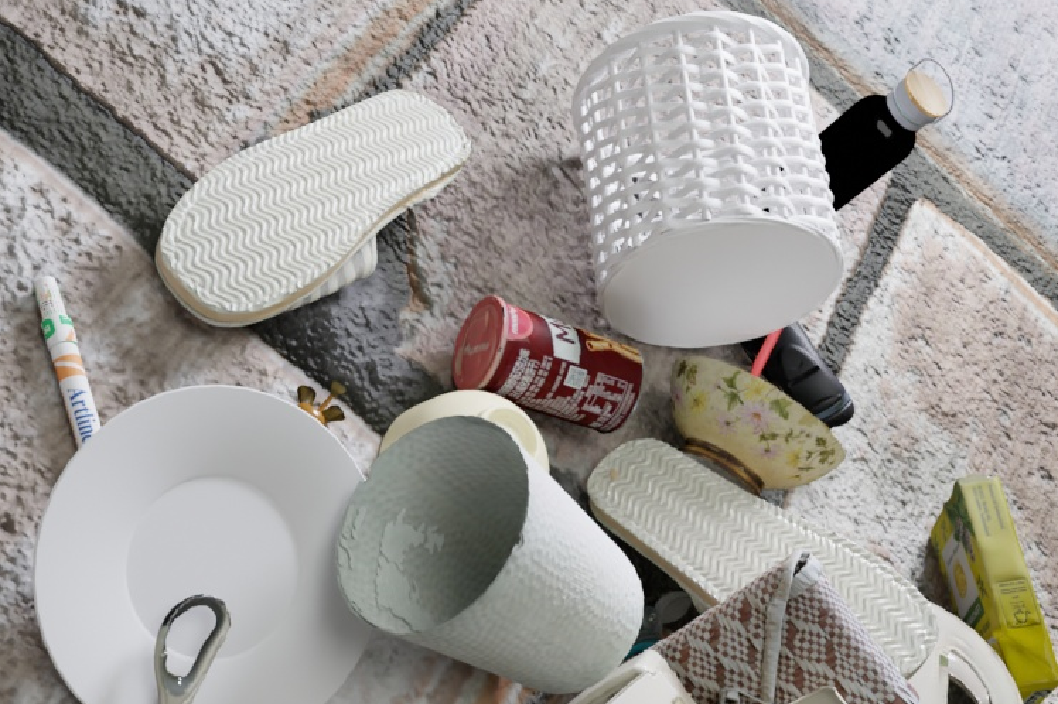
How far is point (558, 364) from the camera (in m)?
0.895
